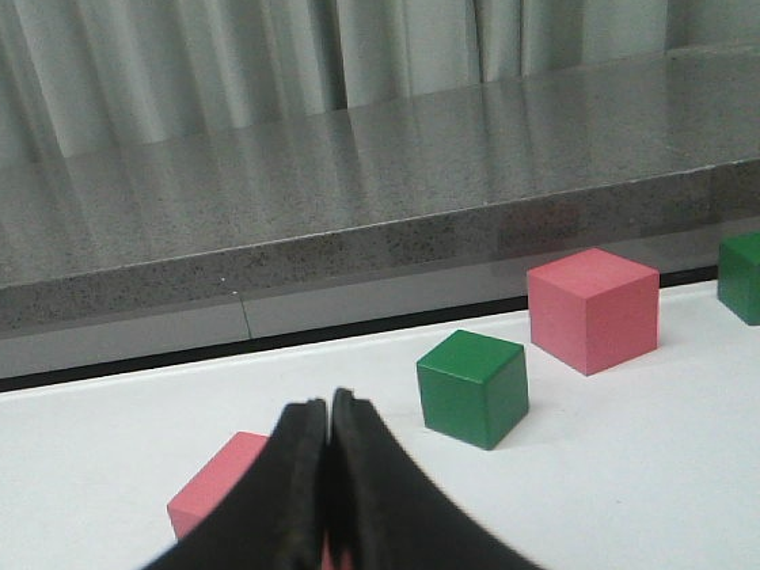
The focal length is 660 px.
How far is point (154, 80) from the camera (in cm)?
112.4
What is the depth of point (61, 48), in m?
1.111
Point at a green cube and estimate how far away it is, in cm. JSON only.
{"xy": [471, 377], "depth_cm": 39.1}
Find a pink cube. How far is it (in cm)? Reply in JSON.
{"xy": [592, 299], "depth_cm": 43.3}
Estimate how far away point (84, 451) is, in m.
0.485
